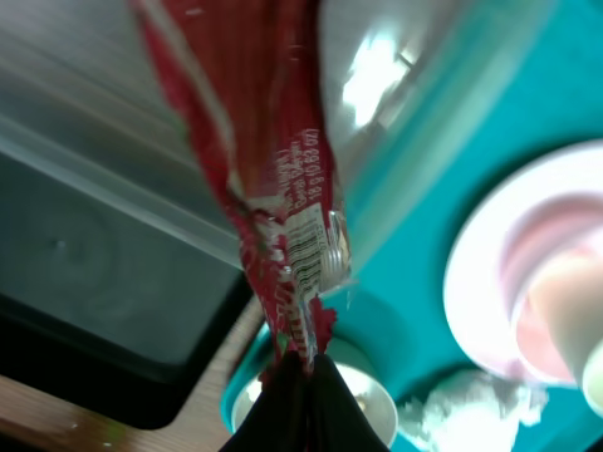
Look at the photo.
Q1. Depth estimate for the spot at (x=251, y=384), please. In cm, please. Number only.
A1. 30.7

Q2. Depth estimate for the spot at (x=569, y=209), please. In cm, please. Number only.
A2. 26.8

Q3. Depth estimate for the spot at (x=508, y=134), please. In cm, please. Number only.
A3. 25.6

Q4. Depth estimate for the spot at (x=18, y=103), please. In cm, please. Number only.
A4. 25.4

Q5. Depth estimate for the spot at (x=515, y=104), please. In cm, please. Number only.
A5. 24.8

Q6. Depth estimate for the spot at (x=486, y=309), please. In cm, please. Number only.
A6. 28.7

